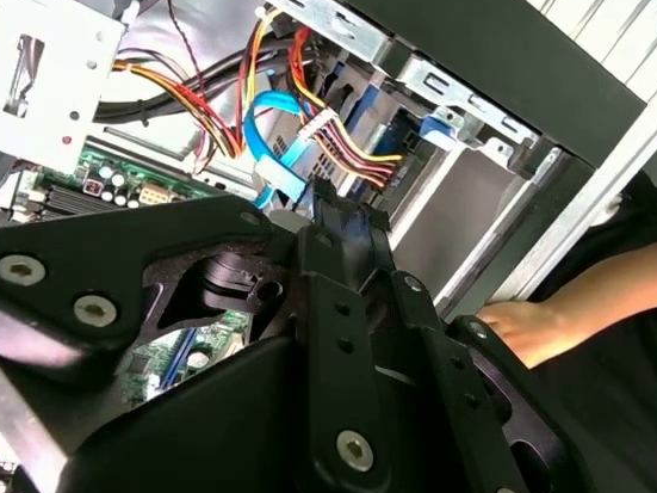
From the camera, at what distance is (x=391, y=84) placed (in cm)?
23.7

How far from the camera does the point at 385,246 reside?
0.148 meters

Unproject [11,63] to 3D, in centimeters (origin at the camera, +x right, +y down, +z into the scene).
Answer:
(-10.7, -6.2, 15.4)

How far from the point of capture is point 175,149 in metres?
0.342

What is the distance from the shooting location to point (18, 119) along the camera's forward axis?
0.164m

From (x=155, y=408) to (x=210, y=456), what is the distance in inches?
0.40

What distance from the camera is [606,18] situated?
0.394m

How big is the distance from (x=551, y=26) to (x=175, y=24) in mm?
220

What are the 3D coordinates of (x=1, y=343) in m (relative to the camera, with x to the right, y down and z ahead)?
(-0.045, 0.013, 0.062)

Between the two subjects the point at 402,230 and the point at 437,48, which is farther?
the point at 402,230

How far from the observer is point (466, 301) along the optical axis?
0.267 m

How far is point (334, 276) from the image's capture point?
0.359 feet

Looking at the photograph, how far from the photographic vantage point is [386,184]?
0.224m

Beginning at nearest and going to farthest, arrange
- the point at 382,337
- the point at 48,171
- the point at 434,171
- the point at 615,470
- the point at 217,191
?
the point at 615,470 → the point at 382,337 → the point at 434,171 → the point at 48,171 → the point at 217,191

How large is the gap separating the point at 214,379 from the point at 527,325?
52.3 centimetres

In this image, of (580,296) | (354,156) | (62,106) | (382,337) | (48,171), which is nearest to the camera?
(382,337)

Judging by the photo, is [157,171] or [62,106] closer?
[62,106]

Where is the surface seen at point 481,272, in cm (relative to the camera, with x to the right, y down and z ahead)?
(8.2, 1.4, 25.8)

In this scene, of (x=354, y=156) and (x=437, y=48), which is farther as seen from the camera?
(x=354, y=156)

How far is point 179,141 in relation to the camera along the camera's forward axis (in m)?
0.339

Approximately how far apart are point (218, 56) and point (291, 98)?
0.449 ft

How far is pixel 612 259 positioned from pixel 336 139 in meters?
0.544

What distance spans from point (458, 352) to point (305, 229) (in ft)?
0.159
